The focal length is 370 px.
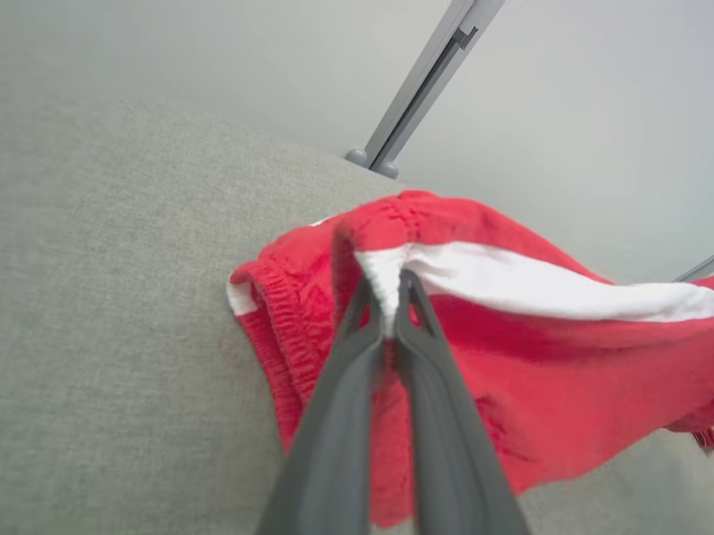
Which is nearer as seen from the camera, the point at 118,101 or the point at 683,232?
the point at 118,101

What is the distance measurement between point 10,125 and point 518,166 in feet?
2.412

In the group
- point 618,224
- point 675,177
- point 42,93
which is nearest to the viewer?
point 42,93

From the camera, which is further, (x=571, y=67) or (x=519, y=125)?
(x=519, y=125)

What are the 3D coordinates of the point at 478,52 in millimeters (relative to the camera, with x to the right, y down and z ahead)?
(194, -345, 545)

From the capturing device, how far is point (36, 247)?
0.584 feet

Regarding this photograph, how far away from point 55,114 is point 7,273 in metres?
0.128

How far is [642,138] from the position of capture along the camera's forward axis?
664mm

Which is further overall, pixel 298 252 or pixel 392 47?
pixel 392 47

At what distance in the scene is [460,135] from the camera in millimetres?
655

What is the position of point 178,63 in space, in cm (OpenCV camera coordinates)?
(-26.1, -30.0, 54.6)

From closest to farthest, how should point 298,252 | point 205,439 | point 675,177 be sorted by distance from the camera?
point 205,439 → point 298,252 → point 675,177

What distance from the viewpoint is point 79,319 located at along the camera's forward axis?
0.547 ft

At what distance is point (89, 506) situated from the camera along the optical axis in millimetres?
132

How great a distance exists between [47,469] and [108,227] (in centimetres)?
11.5

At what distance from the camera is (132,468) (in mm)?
143

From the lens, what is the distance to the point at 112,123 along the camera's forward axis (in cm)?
25.4

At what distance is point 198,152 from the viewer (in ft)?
0.897

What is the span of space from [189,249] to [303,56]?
0.453m

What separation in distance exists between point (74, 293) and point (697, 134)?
3.319 feet

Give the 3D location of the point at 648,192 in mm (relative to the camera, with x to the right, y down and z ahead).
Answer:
(692, -177, 770)

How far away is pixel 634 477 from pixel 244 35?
675 millimetres

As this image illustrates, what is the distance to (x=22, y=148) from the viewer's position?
0.688 ft
